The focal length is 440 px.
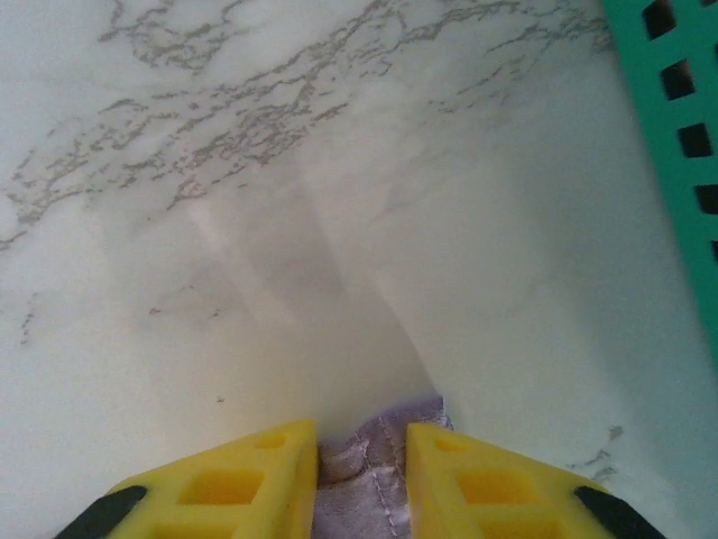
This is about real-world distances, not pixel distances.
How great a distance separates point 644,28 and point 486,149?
0.116ft

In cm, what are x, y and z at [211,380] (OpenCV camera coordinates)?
(-3.0, 2.2, 9.0)

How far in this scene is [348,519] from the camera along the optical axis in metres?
0.096

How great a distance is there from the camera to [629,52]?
0.087 m

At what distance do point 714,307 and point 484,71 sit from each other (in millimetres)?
67

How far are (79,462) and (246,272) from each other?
0.052 m

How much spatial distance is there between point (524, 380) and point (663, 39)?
0.232 feet

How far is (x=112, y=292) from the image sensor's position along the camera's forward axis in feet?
0.286

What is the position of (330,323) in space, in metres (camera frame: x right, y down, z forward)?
(-0.006, 0.011, 0.092)

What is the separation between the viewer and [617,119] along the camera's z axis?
0.308 ft

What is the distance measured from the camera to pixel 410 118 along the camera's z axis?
9.0 centimetres

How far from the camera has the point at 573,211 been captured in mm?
95

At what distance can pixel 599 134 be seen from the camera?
0.308 ft

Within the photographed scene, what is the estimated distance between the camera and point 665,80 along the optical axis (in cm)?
8.4

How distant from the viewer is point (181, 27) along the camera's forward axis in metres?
0.084

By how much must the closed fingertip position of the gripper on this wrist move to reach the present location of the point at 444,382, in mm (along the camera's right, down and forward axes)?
(18, -12, 2)

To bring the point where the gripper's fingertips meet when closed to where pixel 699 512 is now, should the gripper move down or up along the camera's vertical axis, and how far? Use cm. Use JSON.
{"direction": "down", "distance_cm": 2.1}

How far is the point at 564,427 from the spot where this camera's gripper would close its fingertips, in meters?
0.046

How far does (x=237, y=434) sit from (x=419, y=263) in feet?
0.171

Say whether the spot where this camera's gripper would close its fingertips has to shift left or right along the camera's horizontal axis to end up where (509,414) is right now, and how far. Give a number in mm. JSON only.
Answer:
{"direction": "right", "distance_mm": 33}

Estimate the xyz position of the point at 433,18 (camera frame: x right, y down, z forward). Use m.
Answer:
(0.015, -0.051, 0.088)

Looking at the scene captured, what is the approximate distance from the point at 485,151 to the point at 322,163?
0.034 metres
